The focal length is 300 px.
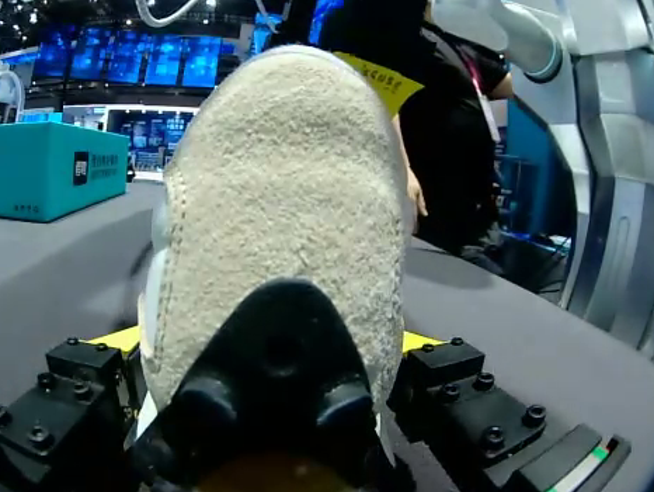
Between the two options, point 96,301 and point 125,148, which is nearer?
point 96,301

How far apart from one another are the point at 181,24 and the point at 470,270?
6.14m

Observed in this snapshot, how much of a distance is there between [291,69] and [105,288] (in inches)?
7.81

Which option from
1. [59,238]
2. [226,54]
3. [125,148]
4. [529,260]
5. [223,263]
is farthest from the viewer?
[226,54]

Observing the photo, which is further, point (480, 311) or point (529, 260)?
point (529, 260)

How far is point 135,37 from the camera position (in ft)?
12.09

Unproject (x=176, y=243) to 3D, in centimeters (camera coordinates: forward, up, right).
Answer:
(6.0, 0.0, -3.4)

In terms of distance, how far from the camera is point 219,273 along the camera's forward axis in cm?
6.0

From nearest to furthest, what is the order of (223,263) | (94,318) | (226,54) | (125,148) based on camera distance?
(223,263) < (94,318) < (125,148) < (226,54)

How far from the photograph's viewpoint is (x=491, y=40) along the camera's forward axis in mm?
359

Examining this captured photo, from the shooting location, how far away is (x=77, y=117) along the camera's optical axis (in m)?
3.73

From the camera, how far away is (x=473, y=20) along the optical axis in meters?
0.33

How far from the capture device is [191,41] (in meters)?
4.13

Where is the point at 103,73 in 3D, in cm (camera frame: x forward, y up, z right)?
(367.5, 321.1, -408.6)

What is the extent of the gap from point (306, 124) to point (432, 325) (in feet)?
0.63

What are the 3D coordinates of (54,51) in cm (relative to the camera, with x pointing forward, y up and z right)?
(299.5, 386.6, -530.0)

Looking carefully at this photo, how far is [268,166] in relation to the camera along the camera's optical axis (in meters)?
0.06

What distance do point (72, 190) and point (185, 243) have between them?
44.3 centimetres

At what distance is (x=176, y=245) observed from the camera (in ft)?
0.20

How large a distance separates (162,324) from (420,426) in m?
0.07

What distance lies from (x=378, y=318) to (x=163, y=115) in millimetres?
5813

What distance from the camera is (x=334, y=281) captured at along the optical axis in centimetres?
6.5

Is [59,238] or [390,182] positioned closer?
[390,182]
